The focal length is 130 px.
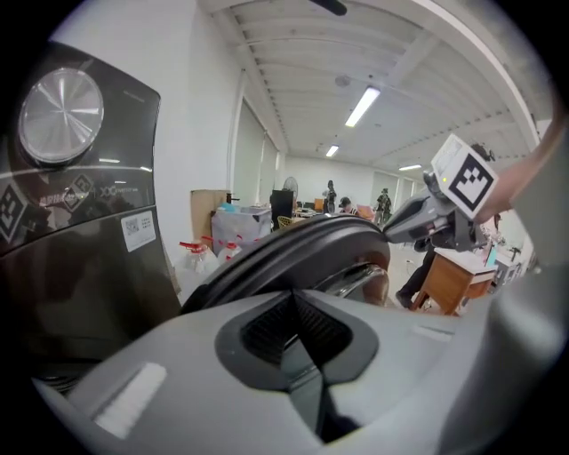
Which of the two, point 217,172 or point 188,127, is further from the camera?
point 217,172

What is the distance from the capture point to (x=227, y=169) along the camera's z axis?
4.615ft

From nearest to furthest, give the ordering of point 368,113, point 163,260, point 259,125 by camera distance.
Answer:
point 163,260
point 368,113
point 259,125

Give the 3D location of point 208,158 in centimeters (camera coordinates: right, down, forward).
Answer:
(-72.4, -62.5, 106.0)

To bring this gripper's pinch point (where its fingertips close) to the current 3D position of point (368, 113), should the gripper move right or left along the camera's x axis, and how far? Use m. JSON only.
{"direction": "right", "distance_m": 1.590}

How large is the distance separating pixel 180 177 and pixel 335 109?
2919 mm

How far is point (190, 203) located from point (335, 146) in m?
3.774

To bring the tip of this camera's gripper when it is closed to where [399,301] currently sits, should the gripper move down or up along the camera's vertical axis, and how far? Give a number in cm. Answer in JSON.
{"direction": "down", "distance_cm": 79.4}

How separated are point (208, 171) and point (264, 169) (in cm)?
244.4

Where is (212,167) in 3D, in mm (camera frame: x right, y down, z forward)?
(-720, -572, 1151)

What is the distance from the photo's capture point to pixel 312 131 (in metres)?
3.182

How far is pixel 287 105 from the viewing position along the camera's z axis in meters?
2.142

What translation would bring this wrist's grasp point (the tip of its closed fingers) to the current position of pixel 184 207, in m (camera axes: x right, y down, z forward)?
(-0.797, -0.197, 0.773)

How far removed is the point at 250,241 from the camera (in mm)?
1132

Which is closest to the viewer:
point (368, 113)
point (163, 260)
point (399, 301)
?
point (163, 260)

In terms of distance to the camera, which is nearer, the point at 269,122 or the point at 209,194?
the point at 209,194

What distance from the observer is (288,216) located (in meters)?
2.303

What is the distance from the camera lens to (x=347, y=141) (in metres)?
3.433

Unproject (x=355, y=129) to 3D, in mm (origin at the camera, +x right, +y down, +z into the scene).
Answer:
(1670, -2375, 2653)

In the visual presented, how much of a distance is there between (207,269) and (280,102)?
302.8 cm

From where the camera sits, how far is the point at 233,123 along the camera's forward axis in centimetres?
130.1

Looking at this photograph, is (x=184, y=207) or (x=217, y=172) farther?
(x=217, y=172)

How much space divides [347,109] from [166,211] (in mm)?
3198

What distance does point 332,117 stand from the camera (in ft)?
7.830

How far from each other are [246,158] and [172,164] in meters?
1.713

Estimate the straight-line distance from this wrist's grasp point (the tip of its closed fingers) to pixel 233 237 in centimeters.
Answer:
117.5

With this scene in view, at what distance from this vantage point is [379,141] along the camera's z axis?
2.934m
